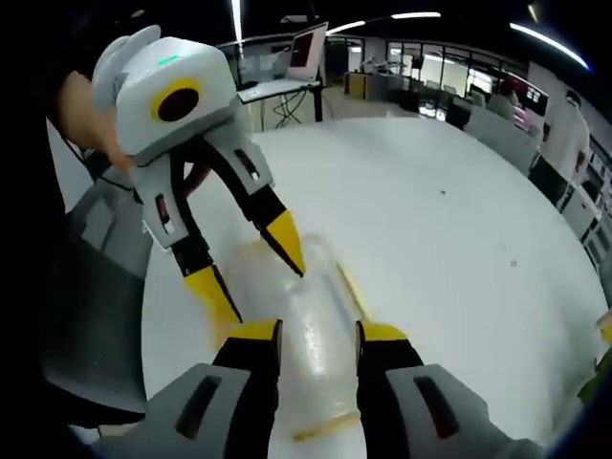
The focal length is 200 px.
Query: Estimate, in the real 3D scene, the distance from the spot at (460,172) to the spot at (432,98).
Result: 474.7 cm
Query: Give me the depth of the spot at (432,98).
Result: 329.5 cm
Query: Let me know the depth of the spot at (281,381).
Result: 16.6 cm
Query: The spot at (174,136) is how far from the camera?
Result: 9.0 cm
